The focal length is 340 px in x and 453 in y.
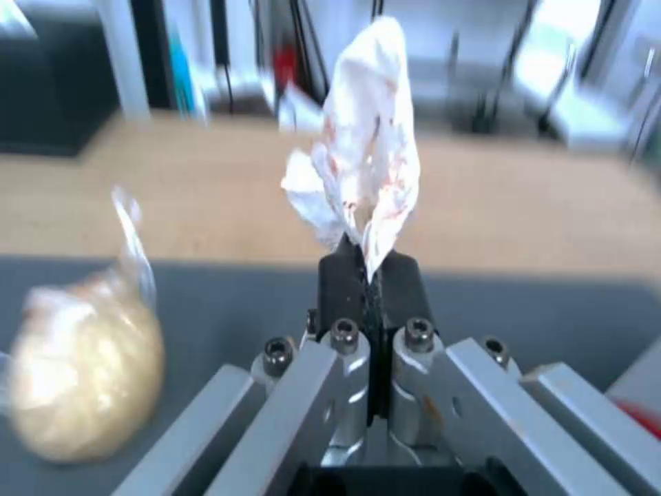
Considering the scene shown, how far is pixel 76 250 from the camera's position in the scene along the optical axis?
28.9 cm

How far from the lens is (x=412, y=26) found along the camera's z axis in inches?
101.42

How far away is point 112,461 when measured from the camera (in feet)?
0.625

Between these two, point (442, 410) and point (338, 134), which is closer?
point (442, 410)

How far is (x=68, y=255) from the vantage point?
28.3 centimetres

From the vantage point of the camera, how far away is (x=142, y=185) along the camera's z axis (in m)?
0.359

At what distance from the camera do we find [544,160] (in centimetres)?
50.6

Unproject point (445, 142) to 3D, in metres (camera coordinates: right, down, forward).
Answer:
(0.172, -0.118, 0.505)

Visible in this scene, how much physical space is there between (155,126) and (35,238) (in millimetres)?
190

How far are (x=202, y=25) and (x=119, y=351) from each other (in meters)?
1.063

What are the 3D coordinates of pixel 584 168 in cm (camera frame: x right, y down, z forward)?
(38.4, -8.8, 50.4)

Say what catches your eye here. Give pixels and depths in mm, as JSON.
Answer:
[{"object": "crumpled white napkin", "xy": [365, 144], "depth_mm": 121}, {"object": "dark grey mat", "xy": [240, 310], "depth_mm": 267}]

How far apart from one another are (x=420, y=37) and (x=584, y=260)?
261.9cm

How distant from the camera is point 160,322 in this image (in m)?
0.251

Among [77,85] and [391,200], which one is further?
[77,85]

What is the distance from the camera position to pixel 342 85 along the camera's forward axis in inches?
4.73

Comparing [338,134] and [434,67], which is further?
[434,67]

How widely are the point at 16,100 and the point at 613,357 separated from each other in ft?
1.981
